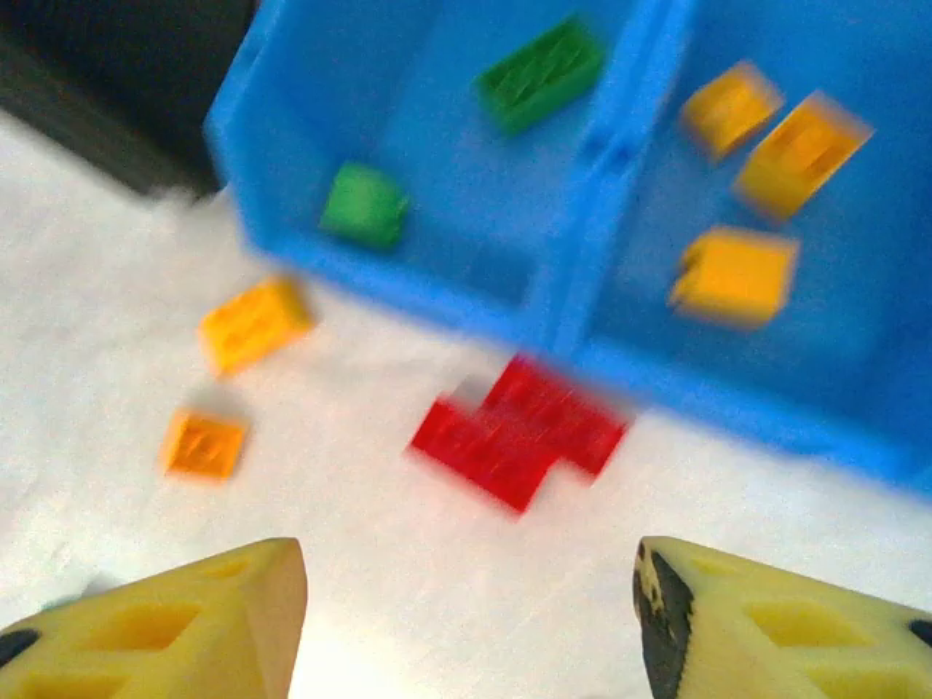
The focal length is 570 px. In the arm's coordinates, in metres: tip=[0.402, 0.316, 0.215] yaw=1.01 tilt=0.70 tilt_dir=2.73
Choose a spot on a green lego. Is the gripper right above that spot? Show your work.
Green lego: pixel (558, 66)
Spot straight below the gripper: (517, 513)
Error right in the image ≈ 0.031 m
Error up in the image ≈ 0.226 m
Image right, in the arm's axes = (cos(yaw), sin(yaw)) = (cos(1.01), sin(1.01)) = (0.532, 0.847)
Image up, in the arm's axes = (-sin(yaw), cos(yaw)) = (-0.847, 0.532)
Move = error right × image right + error up × image up = 0.031 × (0.532, 0.847) + 0.226 × (-0.847, 0.532) = (-0.175, 0.146) m
Goal = tip + move = (0.402, 0.316) + (-0.175, 0.146) = (0.227, 0.462) m
Distance to move = √((-0.175)² + 0.146²) = 0.228 m
Lined up (within 0.02 m)? 0.228 ≥ 0.02, so no
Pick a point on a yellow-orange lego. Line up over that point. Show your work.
Yellow-orange lego: pixel (810, 144)
Spot straight below the gripper: (517, 513)
Error right in the image ≈ 0.137 m
Error up in the image ≈ 0.158 m
Image right, in the arm's axes = (cos(yaw), sin(yaw)) = (cos(1.01), sin(1.01)) = (0.532, 0.847)
Image up, in the arm's axes = (-sin(yaw), cos(yaw)) = (-0.847, 0.532)
Move = error right × image right + error up × image up = 0.137 × (0.532, 0.847) + 0.158 × (-0.847, 0.532) = (-0.061, 0.200) m
Goal = tip + move = (0.402, 0.316) + (-0.061, 0.200) = (0.341, 0.516) m
Distance to move = √((-0.061)² + 0.200²) = 0.209 m
Lined up before moving (within 0.02 m)? 0.209 ≥ 0.02, so no
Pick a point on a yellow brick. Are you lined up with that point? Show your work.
Yellow brick: pixel (723, 115)
Spot straight below the gripper: (517, 513)
Error right in the image ≈ 0.109 m
Error up in the image ≈ 0.188 m
Image right, in the arm's axes = (cos(yaw), sin(yaw)) = (cos(1.01), sin(1.01)) = (0.532, 0.847)
Image up, in the arm's axes = (-sin(yaw), cos(yaw)) = (-0.847, 0.532)
Move = error right × image right + error up × image up = 0.109 × (0.532, 0.847) + 0.188 × (-0.847, 0.532) = (-0.101, 0.192) m
Goal = tip + move = (0.402, 0.316) + (-0.101, 0.192) = (0.301, 0.508) m
Distance to move = √((-0.101)² + 0.192²) = 0.217 m
Lined up (within 0.02 m)? 0.217 ≥ 0.02, so no
